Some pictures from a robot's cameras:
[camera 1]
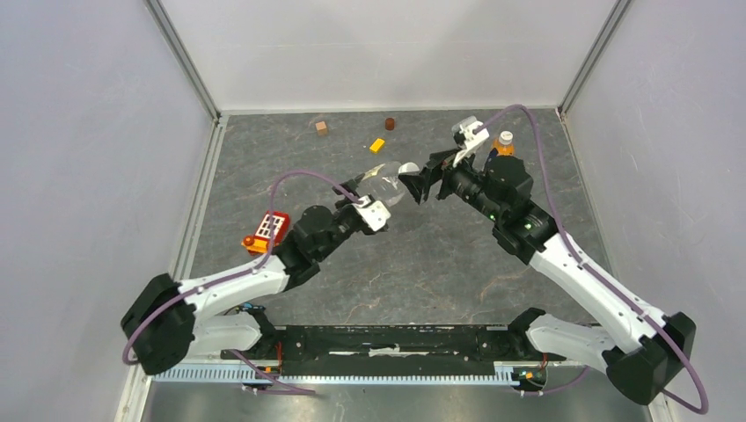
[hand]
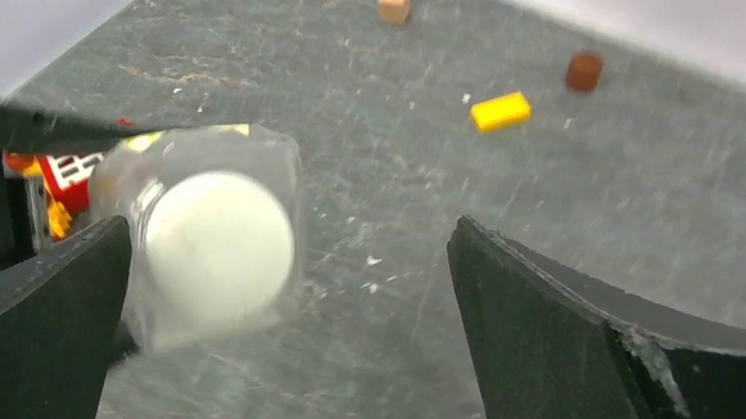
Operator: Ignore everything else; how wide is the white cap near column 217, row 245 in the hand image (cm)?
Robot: 3.8
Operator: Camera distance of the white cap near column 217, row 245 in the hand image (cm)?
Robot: 14.2
